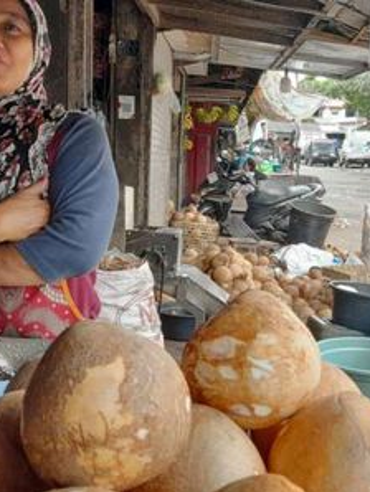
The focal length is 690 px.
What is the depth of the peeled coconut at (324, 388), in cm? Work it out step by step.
Endpoints: (255, 445), (346, 373)
Physical span ≈ 20.3 cm
Apparent span = sqrt((346 - 255)^2 + (445 - 373)^2) = 116 px
Depth = focal length * physical span / apparent span = 690 * 20.3 / 116 = 120.8 cm
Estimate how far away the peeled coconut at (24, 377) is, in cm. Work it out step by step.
Endpoints: (4, 391), (39, 359)
Physical span ≈ 8.2 cm
Apparent span = sqrt((39 - 4)^2 + (391 - 359)^2) = 47 px
Depth = focal length * physical span / apparent span = 690 * 8.2 / 47 = 120.4 cm
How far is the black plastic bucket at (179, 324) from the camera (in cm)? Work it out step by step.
Endpoints: (176, 303), (176, 341)
Physical span ≈ 27.6 cm
Apparent span = 341 - 303 = 38 px
Depth = focal length * physical span / apparent span = 690 * 27.6 / 38 = 501.2 cm
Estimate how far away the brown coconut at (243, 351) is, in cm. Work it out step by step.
Endpoints: (196, 402), (295, 314)
Physical span ≈ 21.4 cm
Apparent span = sqrt((295 - 196)^2 + (402 - 314)^2) = 132 px
Depth = focal length * physical span / apparent span = 690 * 21.4 / 132 = 111.9 cm
